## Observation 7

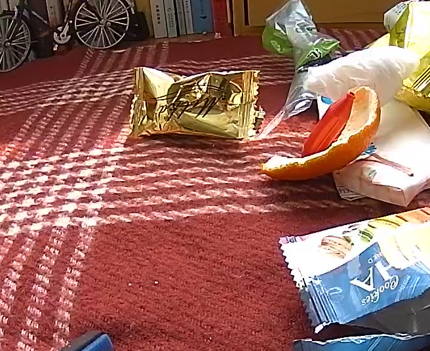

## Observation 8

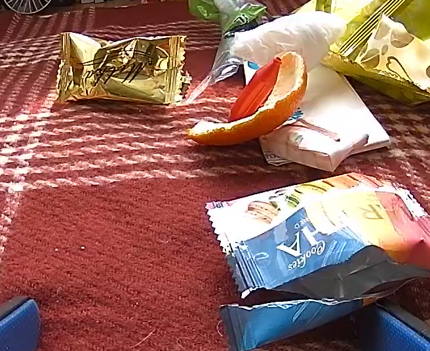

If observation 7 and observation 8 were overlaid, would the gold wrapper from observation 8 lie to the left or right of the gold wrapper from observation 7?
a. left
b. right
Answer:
a.
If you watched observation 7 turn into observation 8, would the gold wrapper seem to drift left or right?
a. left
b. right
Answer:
a.
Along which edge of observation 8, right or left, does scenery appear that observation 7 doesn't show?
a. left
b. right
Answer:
b.
